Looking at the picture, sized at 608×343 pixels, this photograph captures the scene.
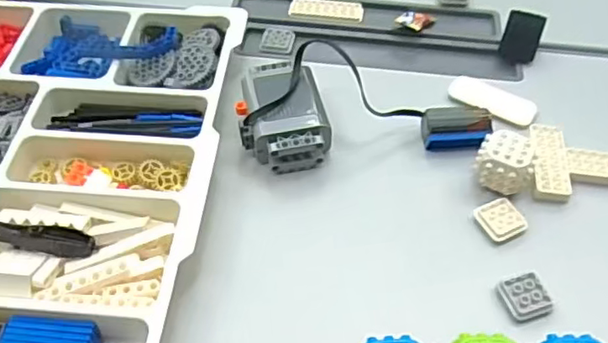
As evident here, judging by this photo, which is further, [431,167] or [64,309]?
[431,167]

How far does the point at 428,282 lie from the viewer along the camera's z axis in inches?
14.55

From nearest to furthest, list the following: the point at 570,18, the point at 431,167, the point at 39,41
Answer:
the point at 431,167
the point at 39,41
the point at 570,18

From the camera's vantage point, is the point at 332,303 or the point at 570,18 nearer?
the point at 332,303

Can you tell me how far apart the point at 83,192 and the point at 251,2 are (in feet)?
0.816

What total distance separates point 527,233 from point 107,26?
1.221ft

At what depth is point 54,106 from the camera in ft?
1.450

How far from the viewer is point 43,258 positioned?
0.357 m

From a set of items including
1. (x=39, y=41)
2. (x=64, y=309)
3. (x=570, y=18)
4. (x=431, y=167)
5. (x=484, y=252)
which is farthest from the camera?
(x=570, y=18)

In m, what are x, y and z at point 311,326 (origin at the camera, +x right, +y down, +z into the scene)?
(0.005, 0.091, 0.352)

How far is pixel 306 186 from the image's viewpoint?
422 millimetres

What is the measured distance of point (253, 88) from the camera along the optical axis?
437 millimetres

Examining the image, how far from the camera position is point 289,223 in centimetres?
40.2

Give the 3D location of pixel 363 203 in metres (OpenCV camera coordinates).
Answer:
(0.041, 0.022, 0.412)

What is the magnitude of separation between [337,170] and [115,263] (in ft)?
0.542

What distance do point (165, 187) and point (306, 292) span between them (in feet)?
0.387

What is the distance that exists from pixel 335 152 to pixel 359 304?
0.124m

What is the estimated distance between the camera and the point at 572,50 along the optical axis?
49.4 centimetres

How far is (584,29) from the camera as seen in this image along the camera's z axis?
1.797ft

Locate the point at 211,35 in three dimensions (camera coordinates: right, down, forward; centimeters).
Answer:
(-7.5, -10.9, 48.0)

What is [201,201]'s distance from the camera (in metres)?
0.375

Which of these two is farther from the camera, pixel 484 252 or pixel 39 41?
pixel 39 41

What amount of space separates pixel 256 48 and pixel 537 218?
0.878ft
